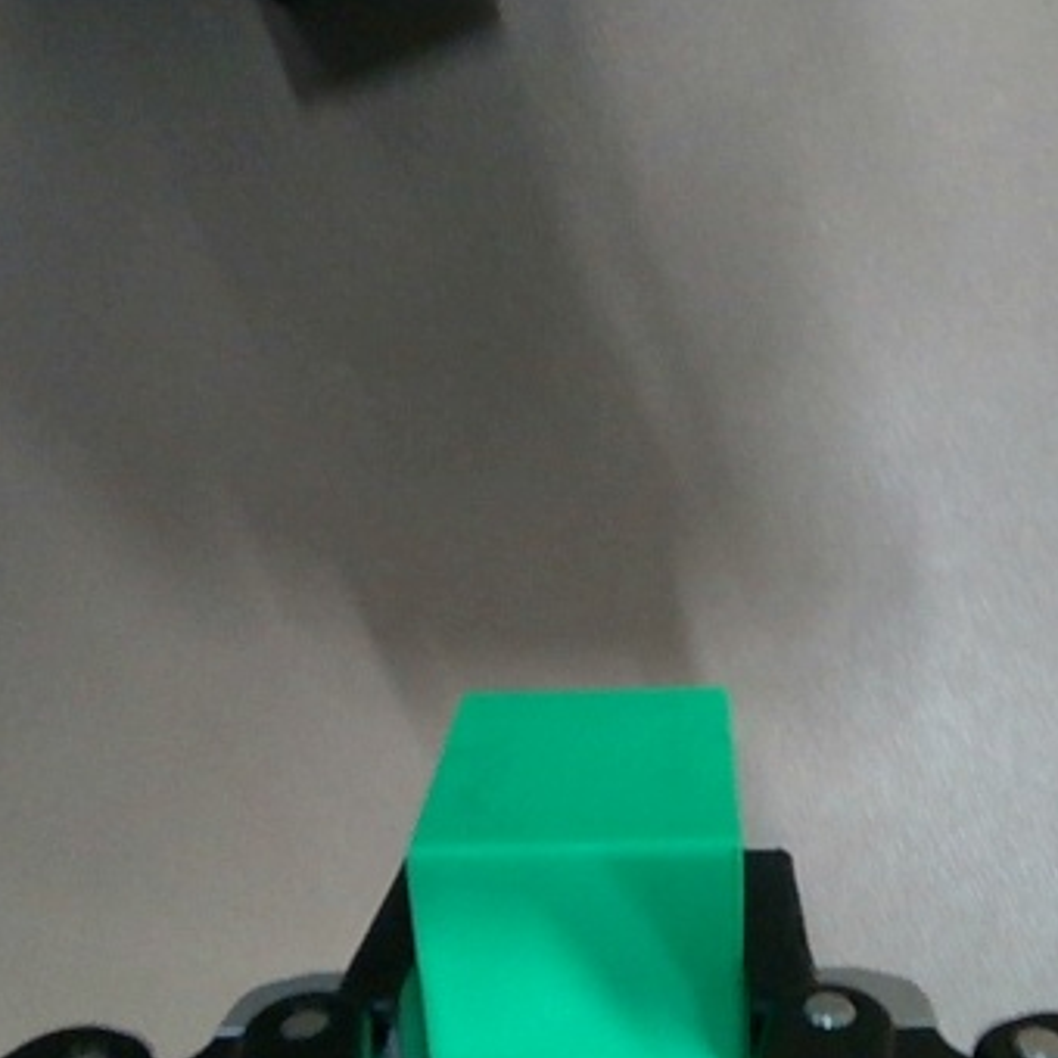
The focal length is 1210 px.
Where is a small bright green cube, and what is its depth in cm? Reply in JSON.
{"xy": [577, 866], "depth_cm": 12.0}
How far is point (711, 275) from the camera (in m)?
0.19
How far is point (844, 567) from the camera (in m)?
0.20
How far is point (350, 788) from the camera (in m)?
0.21
